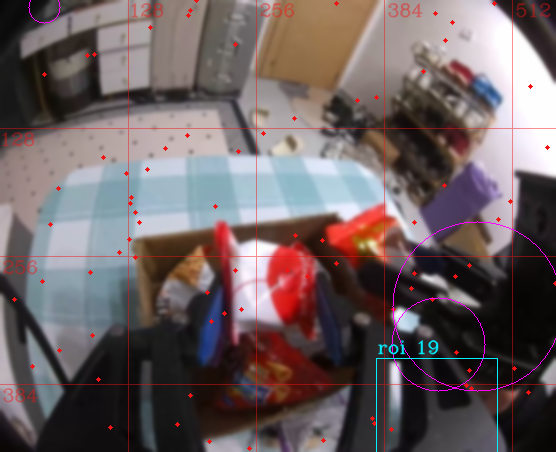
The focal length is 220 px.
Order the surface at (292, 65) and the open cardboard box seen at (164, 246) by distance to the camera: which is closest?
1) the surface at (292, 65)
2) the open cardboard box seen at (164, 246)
2

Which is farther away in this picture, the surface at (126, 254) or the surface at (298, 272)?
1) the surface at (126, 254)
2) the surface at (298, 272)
1

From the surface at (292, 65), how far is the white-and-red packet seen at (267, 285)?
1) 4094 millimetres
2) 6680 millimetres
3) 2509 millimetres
3

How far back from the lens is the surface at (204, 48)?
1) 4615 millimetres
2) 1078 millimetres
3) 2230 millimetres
2

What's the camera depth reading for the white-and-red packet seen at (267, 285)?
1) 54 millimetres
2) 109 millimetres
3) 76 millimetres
2

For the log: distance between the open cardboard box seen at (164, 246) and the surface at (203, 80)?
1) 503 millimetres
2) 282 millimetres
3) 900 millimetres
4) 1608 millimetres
4

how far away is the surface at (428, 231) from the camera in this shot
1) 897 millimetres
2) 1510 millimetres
2

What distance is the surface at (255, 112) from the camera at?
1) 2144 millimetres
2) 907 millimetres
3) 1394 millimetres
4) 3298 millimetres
3

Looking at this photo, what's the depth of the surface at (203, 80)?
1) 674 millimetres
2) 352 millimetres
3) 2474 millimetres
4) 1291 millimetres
4

